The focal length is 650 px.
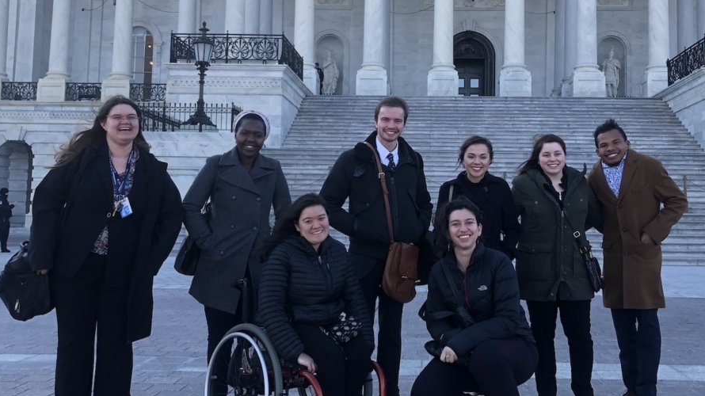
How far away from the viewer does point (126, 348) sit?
4.01 meters

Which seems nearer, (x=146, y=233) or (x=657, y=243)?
(x=146, y=233)

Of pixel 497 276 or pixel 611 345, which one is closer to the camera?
pixel 497 276

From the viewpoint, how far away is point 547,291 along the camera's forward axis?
4663 mm

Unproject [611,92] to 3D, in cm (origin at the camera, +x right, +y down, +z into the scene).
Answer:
(1163, -474, 2902)

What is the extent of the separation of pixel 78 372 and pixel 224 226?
1.31 m

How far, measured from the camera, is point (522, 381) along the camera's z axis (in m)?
4.04

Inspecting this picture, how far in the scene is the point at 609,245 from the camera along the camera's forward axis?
5.03m

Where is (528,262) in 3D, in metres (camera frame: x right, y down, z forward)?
(1.30, 0.48, 4.78)

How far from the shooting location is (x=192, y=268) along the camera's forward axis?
4.60 meters

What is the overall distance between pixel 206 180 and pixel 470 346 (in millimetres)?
2147

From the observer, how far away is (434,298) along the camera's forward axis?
422 cm

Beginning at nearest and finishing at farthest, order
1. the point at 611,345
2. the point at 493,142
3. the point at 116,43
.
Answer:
the point at 611,345
the point at 493,142
the point at 116,43

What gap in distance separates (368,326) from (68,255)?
1875mm

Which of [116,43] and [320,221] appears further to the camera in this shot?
[116,43]

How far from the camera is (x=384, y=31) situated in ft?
83.2

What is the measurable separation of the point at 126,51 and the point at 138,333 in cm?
2489

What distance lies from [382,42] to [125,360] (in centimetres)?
2203

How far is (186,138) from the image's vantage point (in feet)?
54.2

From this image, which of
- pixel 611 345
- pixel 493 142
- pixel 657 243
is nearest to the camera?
pixel 657 243

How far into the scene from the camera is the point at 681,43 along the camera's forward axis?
27.4 m

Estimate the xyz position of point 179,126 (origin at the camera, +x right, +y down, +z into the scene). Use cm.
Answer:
(-475, -197, 1777)

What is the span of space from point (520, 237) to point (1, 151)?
25308 millimetres
